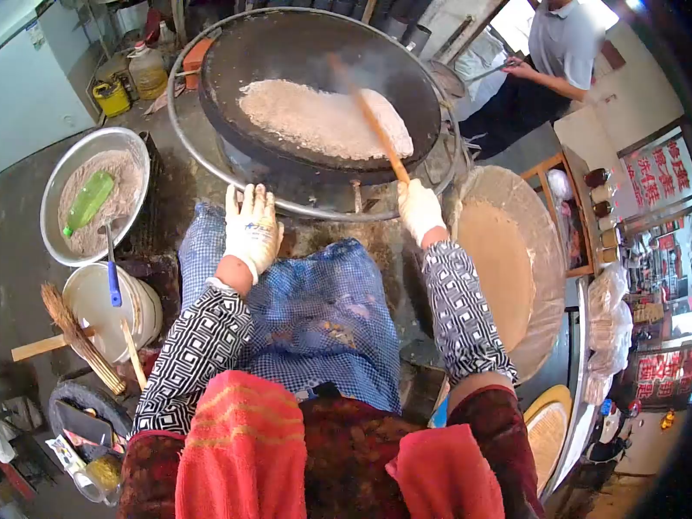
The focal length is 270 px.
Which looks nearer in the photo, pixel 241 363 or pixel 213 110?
pixel 241 363

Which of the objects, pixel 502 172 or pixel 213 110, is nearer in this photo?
pixel 213 110

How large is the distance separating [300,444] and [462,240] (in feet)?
2.952

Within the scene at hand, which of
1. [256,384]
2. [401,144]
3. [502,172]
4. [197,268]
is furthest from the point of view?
[502,172]

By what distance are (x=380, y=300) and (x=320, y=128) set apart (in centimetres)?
39.4

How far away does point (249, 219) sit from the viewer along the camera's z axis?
15.87 inches

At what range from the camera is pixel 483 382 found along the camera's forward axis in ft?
0.904

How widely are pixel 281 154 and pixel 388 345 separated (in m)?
0.431

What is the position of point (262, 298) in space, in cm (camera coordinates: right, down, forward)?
(-17.5, 8.3, 53.9)

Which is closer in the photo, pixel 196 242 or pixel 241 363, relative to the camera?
pixel 241 363

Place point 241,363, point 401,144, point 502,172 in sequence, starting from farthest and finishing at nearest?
point 502,172 > point 401,144 > point 241,363

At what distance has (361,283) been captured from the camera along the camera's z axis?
0.599m

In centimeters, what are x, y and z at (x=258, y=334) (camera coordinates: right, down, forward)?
(-15.6, 13.7, 45.1)

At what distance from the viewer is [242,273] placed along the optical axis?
0.365 metres

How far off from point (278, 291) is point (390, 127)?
43.5cm

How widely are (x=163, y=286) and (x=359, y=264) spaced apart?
0.599m

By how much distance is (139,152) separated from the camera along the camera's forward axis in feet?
1.696

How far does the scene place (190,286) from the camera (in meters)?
0.418

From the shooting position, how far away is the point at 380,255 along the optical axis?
1.095 metres

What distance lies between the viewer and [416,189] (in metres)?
0.468

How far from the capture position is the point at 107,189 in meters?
0.510

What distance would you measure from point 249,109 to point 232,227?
0.261 meters

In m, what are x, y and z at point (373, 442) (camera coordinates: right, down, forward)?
(0.033, 0.177, 0.214)
